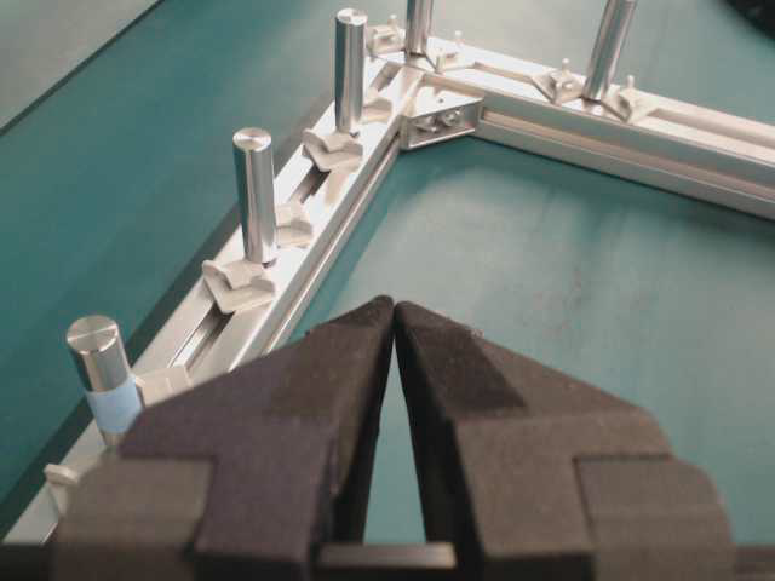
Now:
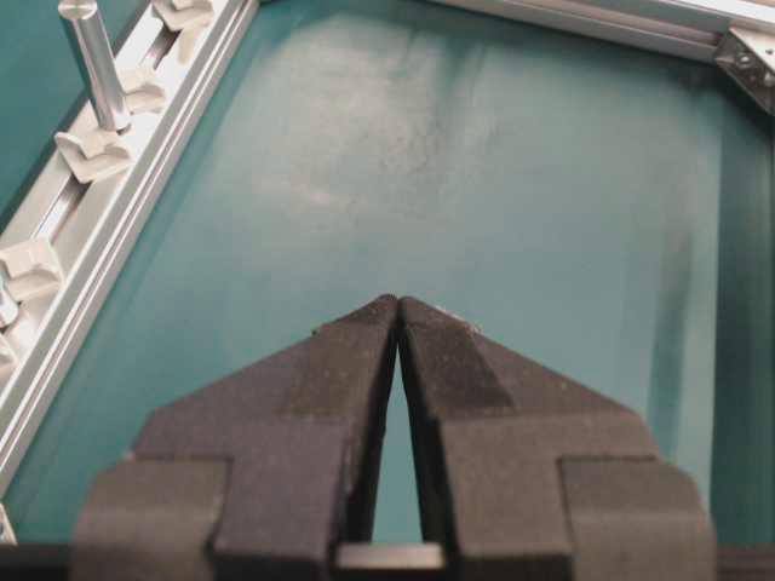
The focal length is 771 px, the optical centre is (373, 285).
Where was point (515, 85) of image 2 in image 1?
[656, 250]
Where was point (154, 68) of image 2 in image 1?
[301, 206]
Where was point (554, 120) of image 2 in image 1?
[699, 288]
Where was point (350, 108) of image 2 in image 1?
[487, 260]
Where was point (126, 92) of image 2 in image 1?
[277, 225]
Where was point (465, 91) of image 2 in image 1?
[605, 252]
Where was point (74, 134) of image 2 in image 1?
[221, 264]
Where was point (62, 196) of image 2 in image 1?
[201, 326]
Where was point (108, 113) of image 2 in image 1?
[258, 244]
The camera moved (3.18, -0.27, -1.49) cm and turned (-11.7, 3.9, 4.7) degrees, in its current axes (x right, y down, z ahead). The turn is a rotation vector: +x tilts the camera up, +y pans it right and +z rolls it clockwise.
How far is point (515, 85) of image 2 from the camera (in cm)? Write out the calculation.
Same point in image 1: (656, 250)
Lens distortion: small
Without the rotation = (656, 250) rotated by (11.7, -3.9, -4.7) degrees = (596, 70)
Shift in x = 596 - 515 = 81 px
Pixels from centre = 596 - 373 = 223 px
Depth = (focal length * move right - pixels from centre * move ahead) / shift = (771 * 3.18 - 223 * (-1.49)) / 81 = (2451.78 - (-332.27)) / 81 = 2784.05 / 81 = 34.4 cm
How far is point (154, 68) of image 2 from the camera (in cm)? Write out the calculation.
Same point in image 1: (301, 206)
Lens distortion: small
Without the rotation = (301, 206) rotated by (11.7, -3.9, -4.7) degrees = (230, 49)
Shift in x = 230 - 154 = 76 px
Pixels from centre = 230 - 373 = -143 px
Depth = (focal length * move right - pixels from centre * move ahead) / shift = (771 * 3.18 - (-143) * (-1.49)) / 76 = (2451.78 - 213.07) / 76 = 2238.71 / 76 = 29.5 cm
